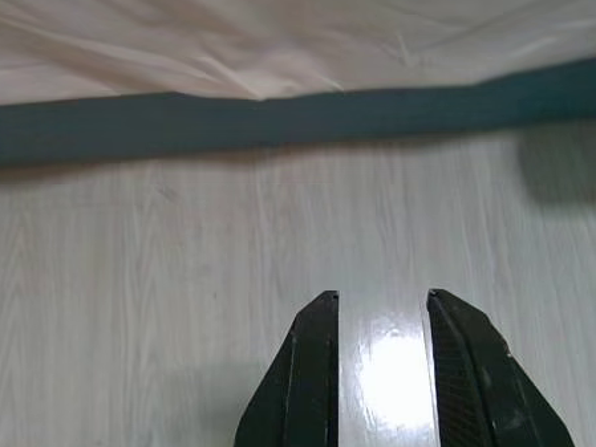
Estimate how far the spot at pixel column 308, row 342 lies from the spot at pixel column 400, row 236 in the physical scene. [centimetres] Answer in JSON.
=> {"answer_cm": 64.6}
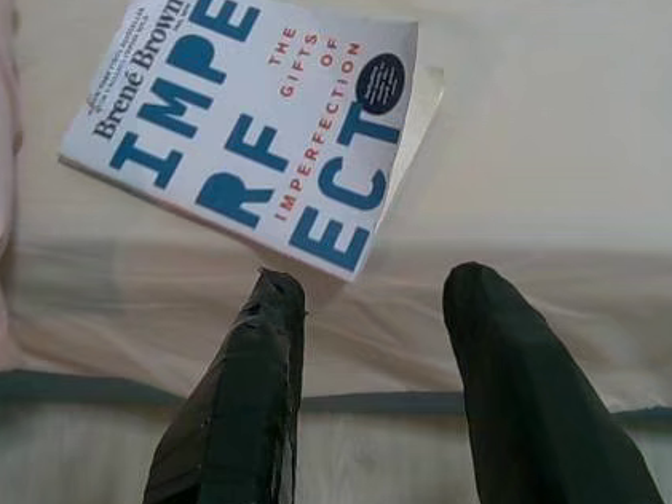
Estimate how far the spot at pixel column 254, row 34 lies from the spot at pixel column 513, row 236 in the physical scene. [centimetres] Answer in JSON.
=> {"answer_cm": 20.3}
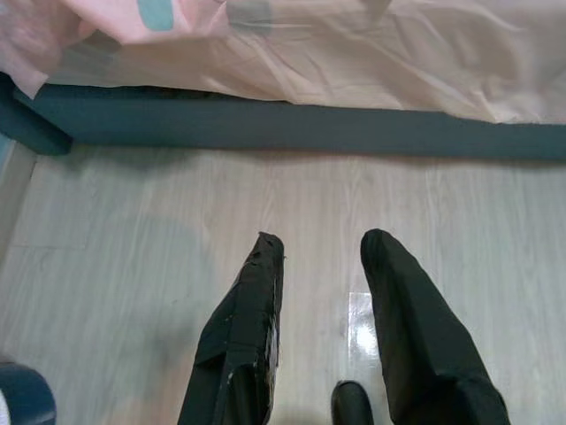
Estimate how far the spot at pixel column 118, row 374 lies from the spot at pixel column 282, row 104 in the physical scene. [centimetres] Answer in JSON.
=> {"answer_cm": 57.2}
